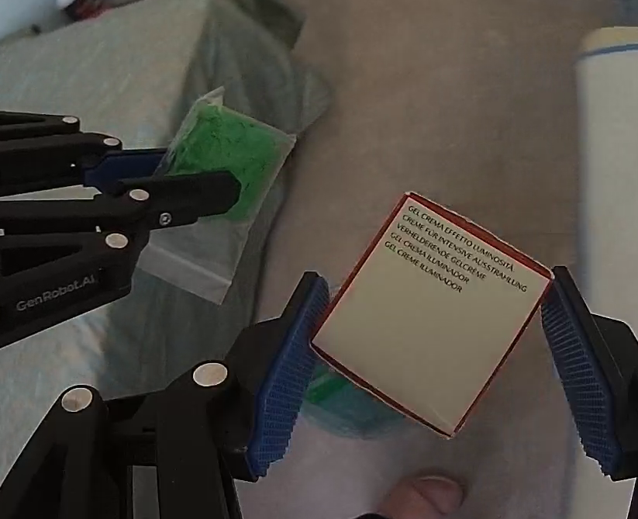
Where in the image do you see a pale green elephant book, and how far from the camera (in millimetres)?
Can't see any pale green elephant book
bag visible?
Yes
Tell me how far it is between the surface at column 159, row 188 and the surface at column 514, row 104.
1037mm
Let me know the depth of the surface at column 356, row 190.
1090mm
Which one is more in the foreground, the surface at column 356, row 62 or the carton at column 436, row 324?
The carton at column 436, row 324
